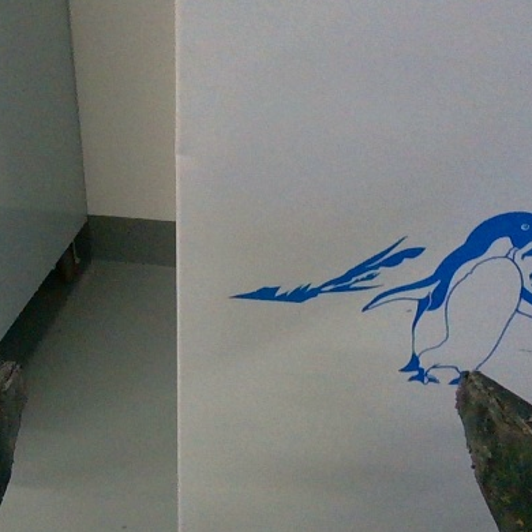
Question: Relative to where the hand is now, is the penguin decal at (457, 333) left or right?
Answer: right

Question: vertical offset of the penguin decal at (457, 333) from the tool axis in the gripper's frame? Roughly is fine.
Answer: down: 13 cm

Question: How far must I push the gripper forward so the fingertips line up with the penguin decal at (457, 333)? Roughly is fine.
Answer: ~19 cm

